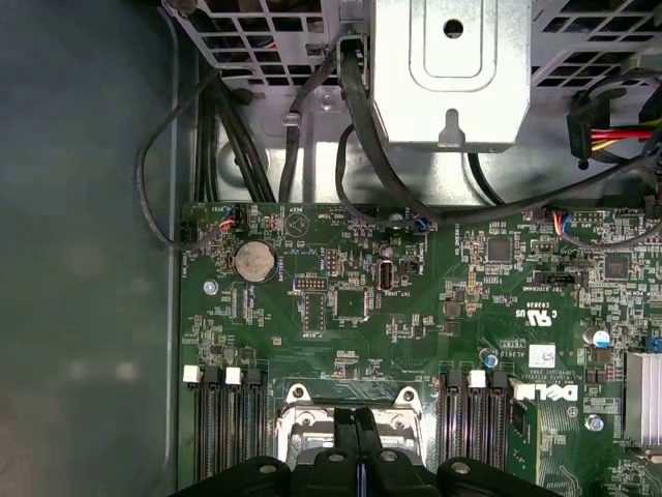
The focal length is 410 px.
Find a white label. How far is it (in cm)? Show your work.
Location: (541, 354)
Edge pixels: (529, 356), (554, 356)
Apparent size = 554 - 529 = 25 px
Real size: about 1.3 cm
Depth = focal length * real size / apparent size = 410 * 1.3 / 25 = 21.3 cm
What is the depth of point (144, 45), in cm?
17.6
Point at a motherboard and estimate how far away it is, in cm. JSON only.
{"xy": [500, 344], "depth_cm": 20.5}
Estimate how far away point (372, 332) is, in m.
0.208
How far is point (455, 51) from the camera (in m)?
0.125
